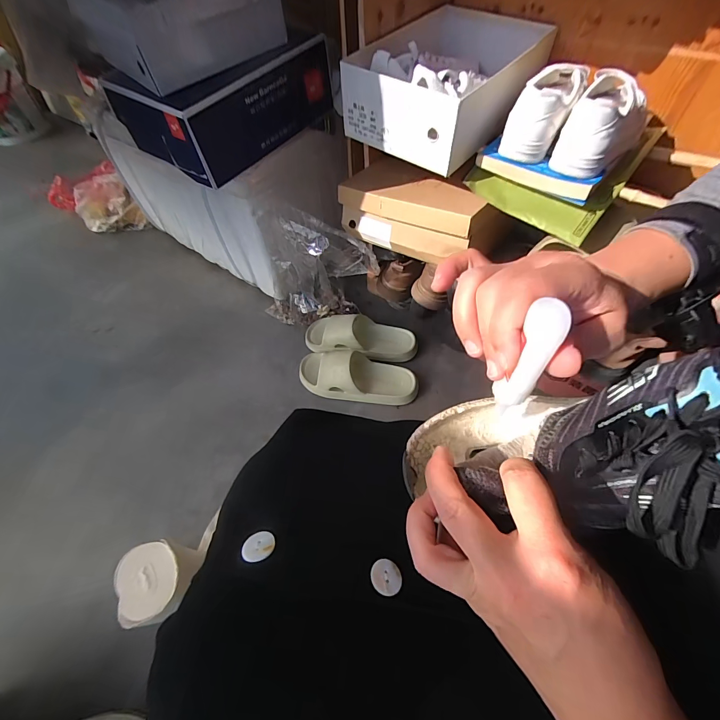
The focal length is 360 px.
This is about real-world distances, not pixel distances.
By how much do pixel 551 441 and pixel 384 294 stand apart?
64.4 centimetres

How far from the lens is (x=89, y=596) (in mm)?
606

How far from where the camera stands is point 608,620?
15.9cm

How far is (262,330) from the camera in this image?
2.887 ft

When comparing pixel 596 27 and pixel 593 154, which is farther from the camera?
pixel 596 27

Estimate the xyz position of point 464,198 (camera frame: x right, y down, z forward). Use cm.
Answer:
(16.8, -25.9, 57.7)

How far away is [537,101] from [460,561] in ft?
1.746

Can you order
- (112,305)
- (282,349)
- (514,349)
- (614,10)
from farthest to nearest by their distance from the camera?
(112,305)
(282,349)
(614,10)
(514,349)

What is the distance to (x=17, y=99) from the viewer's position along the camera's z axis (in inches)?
50.79

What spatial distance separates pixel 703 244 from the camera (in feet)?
0.784

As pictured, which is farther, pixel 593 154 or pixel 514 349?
pixel 593 154

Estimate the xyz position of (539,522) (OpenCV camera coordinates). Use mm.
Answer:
(88, 79, 176)

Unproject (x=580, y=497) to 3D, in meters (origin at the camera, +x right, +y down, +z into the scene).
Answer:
(0.141, 0.088, 0.229)

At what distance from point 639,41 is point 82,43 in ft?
2.989

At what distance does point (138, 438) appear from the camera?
715 mm

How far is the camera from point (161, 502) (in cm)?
66.2

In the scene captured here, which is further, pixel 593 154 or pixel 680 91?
pixel 680 91

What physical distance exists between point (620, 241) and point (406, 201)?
1.239 ft

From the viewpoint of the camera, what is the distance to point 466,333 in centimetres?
21.3

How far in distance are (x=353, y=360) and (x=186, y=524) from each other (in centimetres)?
44.5

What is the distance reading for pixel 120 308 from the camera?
954mm

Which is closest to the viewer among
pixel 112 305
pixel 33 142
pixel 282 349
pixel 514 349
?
pixel 514 349

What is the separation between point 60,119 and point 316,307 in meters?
1.470
